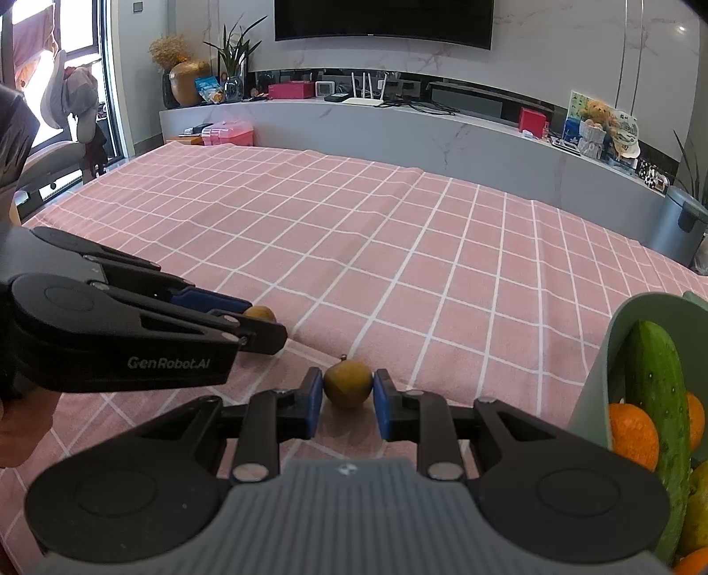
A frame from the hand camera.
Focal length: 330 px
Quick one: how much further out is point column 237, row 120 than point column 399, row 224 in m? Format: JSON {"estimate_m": 1.434}
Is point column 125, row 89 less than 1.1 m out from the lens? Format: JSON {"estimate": false}
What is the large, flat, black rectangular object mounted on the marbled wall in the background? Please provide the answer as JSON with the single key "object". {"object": "television"}
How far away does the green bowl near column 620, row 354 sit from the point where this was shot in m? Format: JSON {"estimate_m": 0.124}
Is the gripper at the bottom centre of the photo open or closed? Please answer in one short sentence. The gripper is closed on a small, round, brownish object.
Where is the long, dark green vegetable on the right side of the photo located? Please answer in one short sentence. It is in the pale green container, next to some orange fruit.
